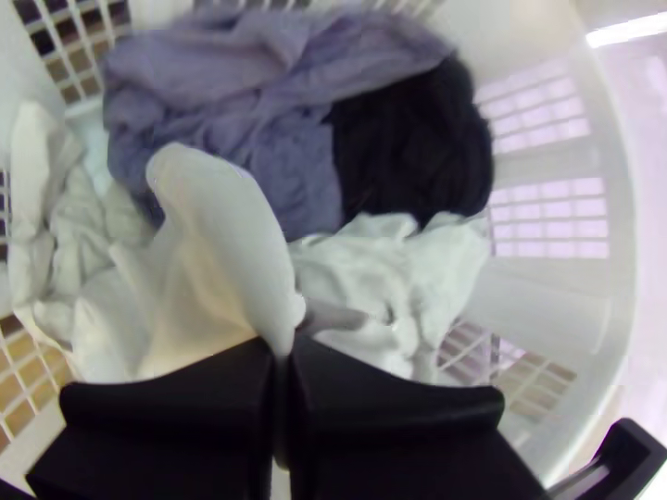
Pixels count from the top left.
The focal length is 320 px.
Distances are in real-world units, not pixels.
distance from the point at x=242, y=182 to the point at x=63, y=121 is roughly 24.7 cm
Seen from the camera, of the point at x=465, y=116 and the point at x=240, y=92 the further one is the point at x=465, y=116.
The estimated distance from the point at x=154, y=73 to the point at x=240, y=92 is 6.9 cm.
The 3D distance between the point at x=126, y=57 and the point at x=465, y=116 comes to 32.2 cm.
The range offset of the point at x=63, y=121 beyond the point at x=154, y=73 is 3.0 cm.
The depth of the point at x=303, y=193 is 29.7 cm.
